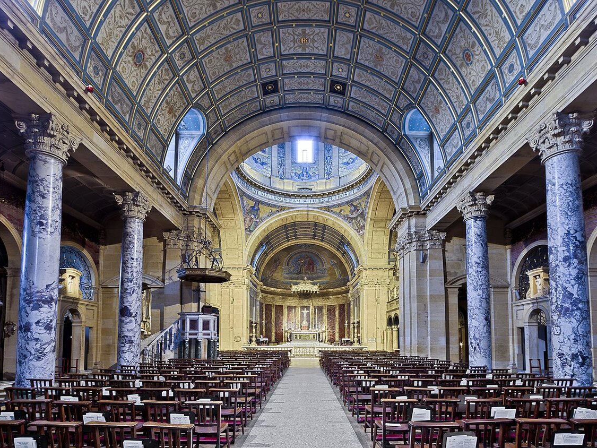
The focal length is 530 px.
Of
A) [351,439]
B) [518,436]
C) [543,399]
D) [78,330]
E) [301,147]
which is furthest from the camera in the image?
[301,147]

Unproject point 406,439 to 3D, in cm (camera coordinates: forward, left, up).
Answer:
(744, -152, -304)

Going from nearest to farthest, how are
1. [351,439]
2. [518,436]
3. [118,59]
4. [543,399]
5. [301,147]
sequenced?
[518,436], [543,399], [351,439], [118,59], [301,147]

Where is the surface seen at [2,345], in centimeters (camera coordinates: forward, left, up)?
(1751, 972, -399)

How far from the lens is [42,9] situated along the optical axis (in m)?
11.3

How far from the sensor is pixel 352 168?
42078 mm

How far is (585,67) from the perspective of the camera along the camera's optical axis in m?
10.3

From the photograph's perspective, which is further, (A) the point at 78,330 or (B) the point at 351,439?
(A) the point at 78,330

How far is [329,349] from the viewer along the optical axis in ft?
129

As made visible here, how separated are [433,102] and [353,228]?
69.6ft

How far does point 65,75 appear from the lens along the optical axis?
11.5m

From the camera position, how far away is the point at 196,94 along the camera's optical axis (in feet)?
67.2

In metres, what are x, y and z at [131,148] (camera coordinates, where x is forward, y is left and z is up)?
(16.09, 5.05, 2.29)

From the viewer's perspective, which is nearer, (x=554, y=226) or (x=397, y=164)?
(x=554, y=226)

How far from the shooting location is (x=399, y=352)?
86.4 ft

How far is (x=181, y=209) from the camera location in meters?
23.3

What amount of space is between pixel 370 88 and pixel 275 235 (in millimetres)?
25529

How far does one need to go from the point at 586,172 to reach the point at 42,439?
1662cm

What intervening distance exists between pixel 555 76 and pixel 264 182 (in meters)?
31.5

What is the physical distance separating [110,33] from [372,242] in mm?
28544

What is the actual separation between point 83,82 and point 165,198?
7.99m

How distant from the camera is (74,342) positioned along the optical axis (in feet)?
68.3

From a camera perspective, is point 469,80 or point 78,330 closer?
point 469,80
